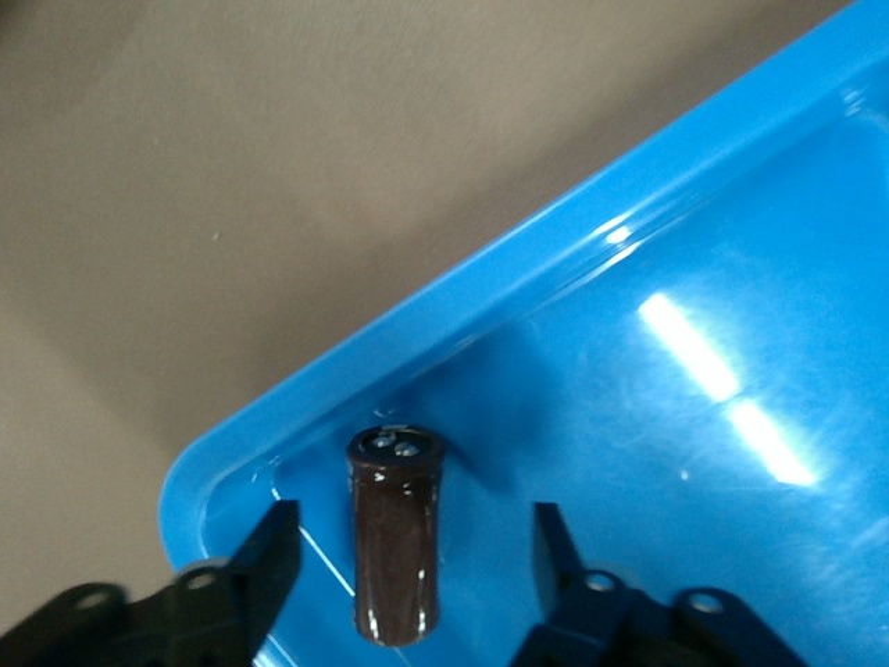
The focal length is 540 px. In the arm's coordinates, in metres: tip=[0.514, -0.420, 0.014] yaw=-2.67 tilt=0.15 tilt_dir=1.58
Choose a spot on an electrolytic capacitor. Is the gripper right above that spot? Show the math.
Electrolytic capacitor: at (396, 542)
Spot straight below the gripper: (415, 542)
Offset right in the image: about -0.004 m
Offset up in the image: about 0.005 m
Image right, in the arm's axes = (cos(yaw), sin(yaw)) = (cos(-2.67), sin(-2.67)) = (-0.891, -0.454)
Image up, in the arm's axes = (-sin(yaw), cos(yaw)) = (0.454, -0.891)
Move = offset right * image right + offset up * image up = -0.004 * (-0.891, -0.454) + 0.005 * (0.454, -0.891) = (0.006, -0.003) m
Target = tip + move = (0.514, -0.420) + (0.006, -0.003) = (0.520, -0.423) m
Distance to move = sqrt(0.006^2 + (-0.003)^2) = 0.007 m
Lined up (within 0.02 m)? 0.007 < 0.02, so yes
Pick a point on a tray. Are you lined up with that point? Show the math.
Tray: at (486, 292)
Spot straight below the gripper: (415, 542)
Offset right in the image: about 0.022 m
Offset up in the image: about 0.078 m
Image right, in the arm's axes = (cos(yaw), sin(yaw)) = (cos(-2.67), sin(-2.67)) = (-0.891, -0.454)
Image up, in the arm's axes = (-sin(yaw), cos(yaw)) = (0.454, -0.891)
Move = offset right * image right + offset up * image up = 0.022 * (-0.891, -0.454) + 0.078 * (0.454, -0.891) = (0.016, -0.079) m
Target = tip + move = (0.514, -0.420) + (0.016, -0.079) = (0.530, -0.499) m
Distance to move = sqrt(0.016^2 + (-0.079)^2) = 0.081 m
Lined up (within 0.02 m)? 0.081 >= 0.02, so no
